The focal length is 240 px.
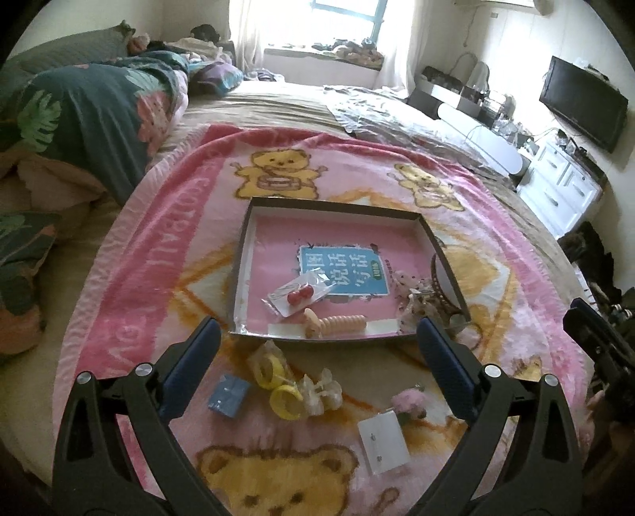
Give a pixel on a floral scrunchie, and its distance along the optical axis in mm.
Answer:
(413, 294), 299 mm

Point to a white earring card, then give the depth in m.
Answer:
(383, 441), 0.180 m

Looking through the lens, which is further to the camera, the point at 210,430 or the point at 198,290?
the point at 198,290

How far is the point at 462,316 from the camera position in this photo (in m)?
0.28

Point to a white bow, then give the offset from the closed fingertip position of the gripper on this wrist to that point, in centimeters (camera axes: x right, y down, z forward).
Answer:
(322,391), offset (0.5, 9.6, 7.3)

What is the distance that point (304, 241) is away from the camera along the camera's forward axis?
36.9cm

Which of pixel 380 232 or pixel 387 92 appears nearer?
pixel 380 232

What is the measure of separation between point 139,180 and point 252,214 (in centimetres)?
23.9

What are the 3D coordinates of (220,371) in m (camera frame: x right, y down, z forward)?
(-0.101, 0.125, 0.222)

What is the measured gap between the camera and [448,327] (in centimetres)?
28.0

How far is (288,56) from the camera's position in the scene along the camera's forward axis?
1972 mm

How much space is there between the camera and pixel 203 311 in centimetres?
26.7

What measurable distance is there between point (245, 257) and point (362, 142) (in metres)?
0.52

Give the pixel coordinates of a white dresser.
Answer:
[564, 187]

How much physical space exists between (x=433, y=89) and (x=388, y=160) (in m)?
2.19

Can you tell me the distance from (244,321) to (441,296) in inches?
10.13

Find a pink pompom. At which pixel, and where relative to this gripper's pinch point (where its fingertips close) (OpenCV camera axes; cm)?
[407,399], offset (9.1, 11.2, 7.1)

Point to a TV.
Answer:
(584,105)

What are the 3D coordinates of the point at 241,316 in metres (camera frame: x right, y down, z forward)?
(-0.088, 0.074, 0.267)

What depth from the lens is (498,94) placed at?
1.43 m

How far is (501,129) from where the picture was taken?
4.777 feet

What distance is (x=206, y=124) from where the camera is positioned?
1.805 feet

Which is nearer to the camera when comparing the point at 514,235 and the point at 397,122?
the point at 514,235
